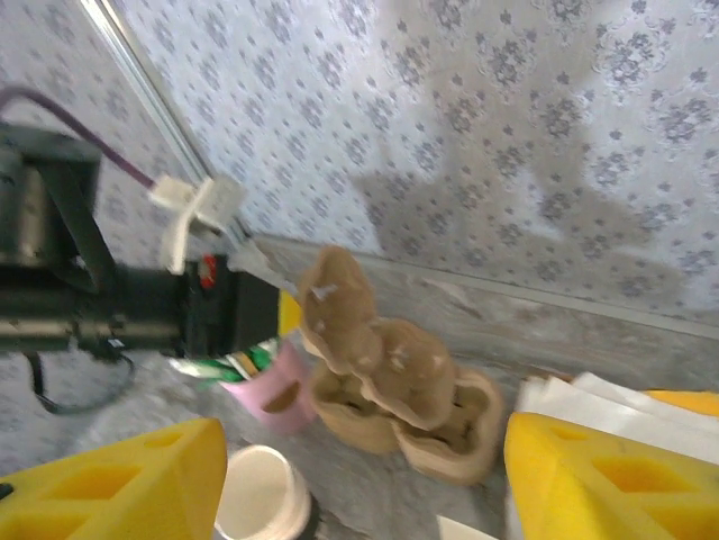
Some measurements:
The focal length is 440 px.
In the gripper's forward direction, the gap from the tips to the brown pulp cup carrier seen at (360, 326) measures 28 centimeters.
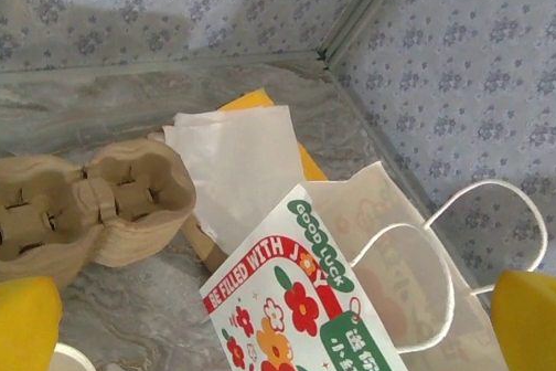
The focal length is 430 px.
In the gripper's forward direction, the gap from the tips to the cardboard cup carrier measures 27 centimeters.
